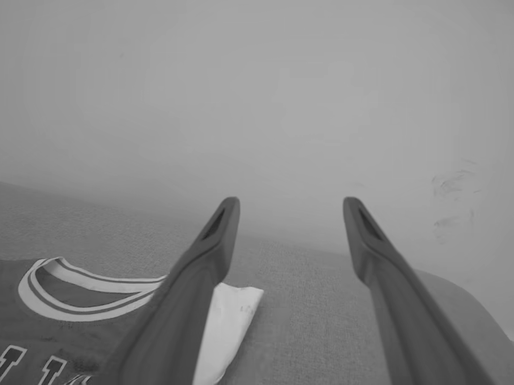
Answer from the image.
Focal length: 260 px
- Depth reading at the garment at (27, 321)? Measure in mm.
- The depth is 258 millimetres.
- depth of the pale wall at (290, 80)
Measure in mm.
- Roughly 507 millimetres from the viewpoint.
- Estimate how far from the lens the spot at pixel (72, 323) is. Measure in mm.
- Maybe 260 millimetres.
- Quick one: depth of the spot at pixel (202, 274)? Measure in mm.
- 79 millimetres, roughly.
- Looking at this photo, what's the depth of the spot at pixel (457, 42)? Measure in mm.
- Its depth is about 410 millimetres.
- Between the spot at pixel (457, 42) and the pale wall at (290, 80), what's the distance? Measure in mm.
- I'd say 309 millimetres.
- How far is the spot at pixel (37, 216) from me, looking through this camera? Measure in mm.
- About 429 millimetres.
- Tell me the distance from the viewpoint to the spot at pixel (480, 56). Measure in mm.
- The spot at pixel (480, 56) sits about 408 millimetres away.
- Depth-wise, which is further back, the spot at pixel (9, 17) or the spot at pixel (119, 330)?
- The spot at pixel (9, 17) is further away.
